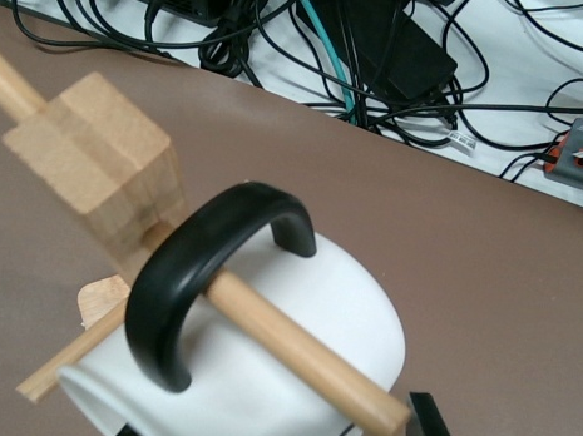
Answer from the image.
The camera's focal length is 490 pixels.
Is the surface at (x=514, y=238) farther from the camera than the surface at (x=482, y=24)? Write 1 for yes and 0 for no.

0

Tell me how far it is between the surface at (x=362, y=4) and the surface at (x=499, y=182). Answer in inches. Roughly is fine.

Around 10 inches, point to point.

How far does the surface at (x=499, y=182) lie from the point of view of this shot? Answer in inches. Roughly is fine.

It's roughly 20 inches from the lens.

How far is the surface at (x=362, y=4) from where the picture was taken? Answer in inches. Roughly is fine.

22 inches or so.

